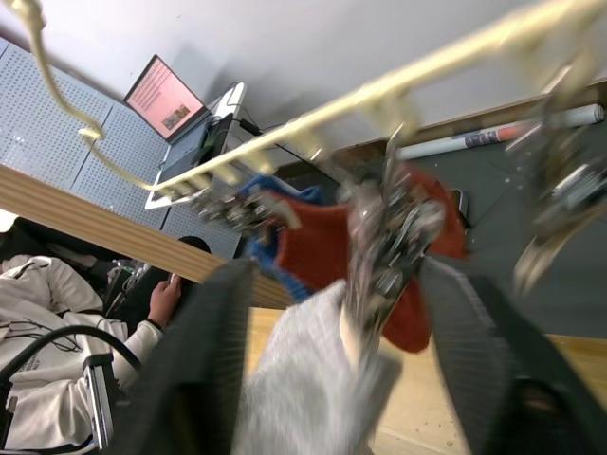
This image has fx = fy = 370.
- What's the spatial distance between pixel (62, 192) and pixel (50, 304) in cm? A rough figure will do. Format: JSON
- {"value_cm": 70}
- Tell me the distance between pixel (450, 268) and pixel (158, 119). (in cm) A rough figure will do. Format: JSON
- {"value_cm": 151}
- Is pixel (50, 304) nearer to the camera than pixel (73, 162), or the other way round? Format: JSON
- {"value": "pixel (50, 304)"}
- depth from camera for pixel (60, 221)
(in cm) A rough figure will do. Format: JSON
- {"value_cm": 54}
